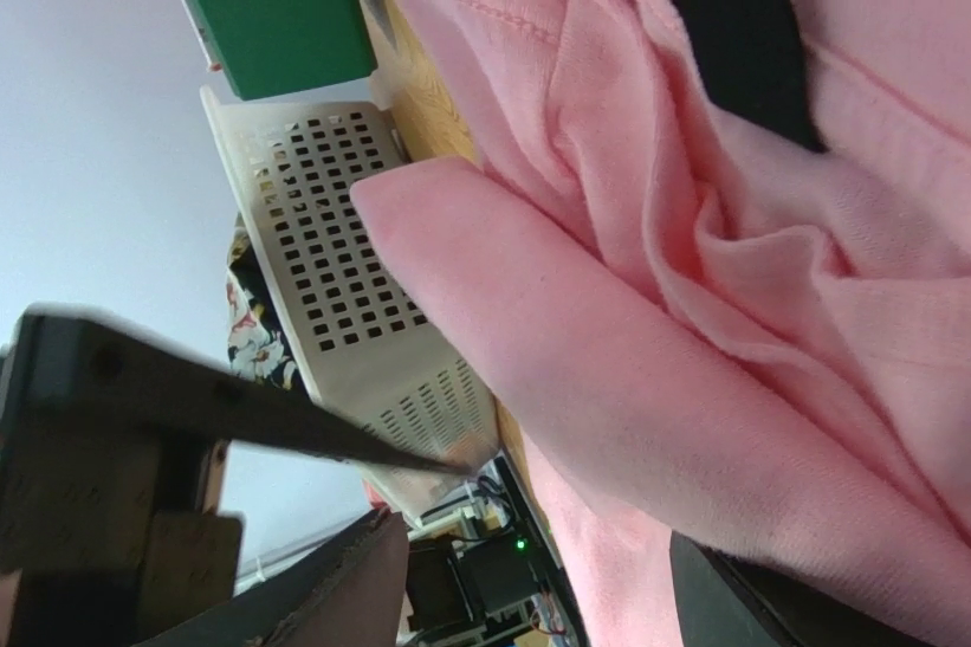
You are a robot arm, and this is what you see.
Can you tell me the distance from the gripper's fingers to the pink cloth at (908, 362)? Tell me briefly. That's about 7.7cm.
